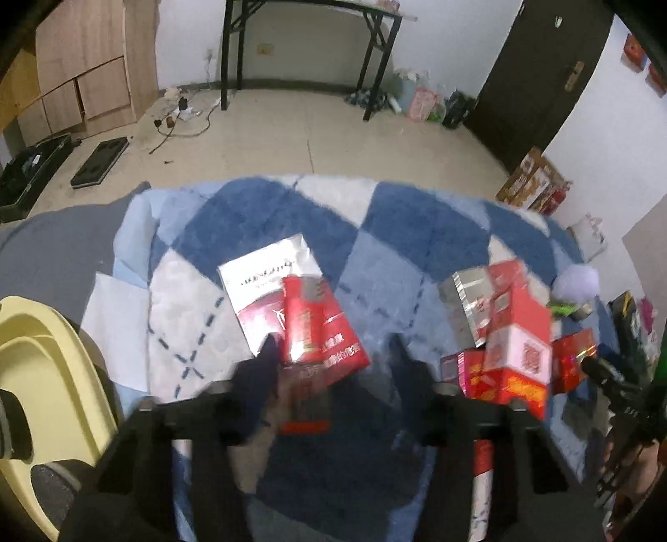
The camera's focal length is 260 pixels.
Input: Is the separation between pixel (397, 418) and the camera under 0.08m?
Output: no
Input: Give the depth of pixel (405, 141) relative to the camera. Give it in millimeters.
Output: 1350
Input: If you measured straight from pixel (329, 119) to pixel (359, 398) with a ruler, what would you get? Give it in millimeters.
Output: 1497
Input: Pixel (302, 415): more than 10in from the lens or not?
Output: no
